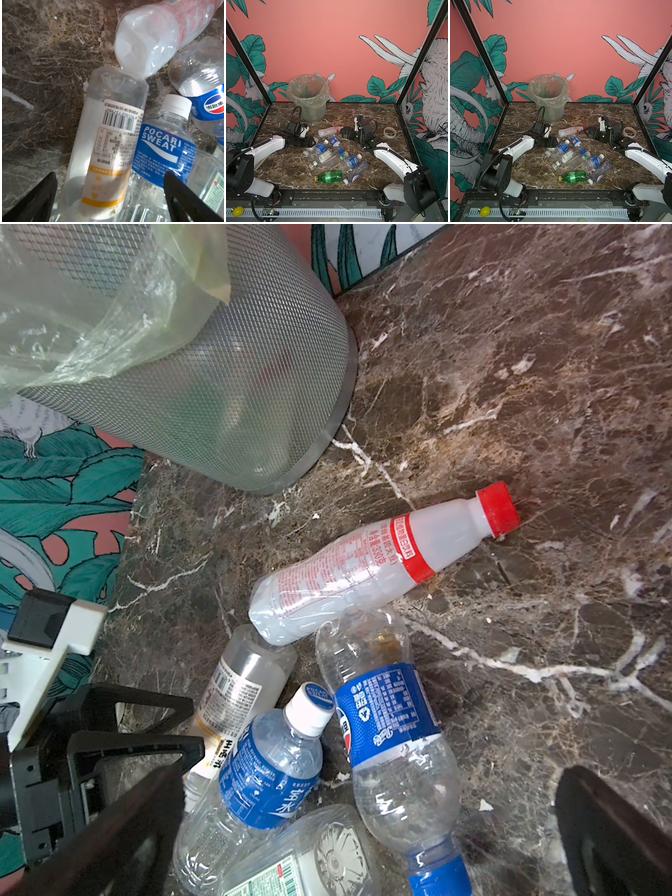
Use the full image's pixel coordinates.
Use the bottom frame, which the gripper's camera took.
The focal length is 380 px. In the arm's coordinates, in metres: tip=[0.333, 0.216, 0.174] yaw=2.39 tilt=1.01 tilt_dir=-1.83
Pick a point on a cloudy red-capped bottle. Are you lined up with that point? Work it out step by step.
Cloudy red-capped bottle: pixel (357, 567)
Spot straight below the gripper: (531, 754)
Error right in the image ≈ -0.081 m
Error up in the image ≈ 0.108 m
Image right, in the arm's axes = (cos(yaw), sin(yaw)) = (cos(2.39), sin(2.39)) = (-0.731, 0.683)
Image up, in the arm's axes = (-sin(yaw), cos(yaw)) = (-0.683, -0.731)
Move = error right × image right + error up × image up = -0.081 × (-0.731, 0.683) + 0.108 × (-0.683, -0.731) = (-0.015, -0.134) m
Goal = tip + move = (0.333, 0.216) + (-0.015, -0.134) = (0.318, 0.082) m
Length of the move = √((-0.015)² + (-0.134)²) = 0.135 m
Lined up (within 0.02 m)? 0.135 ≥ 0.02, so no
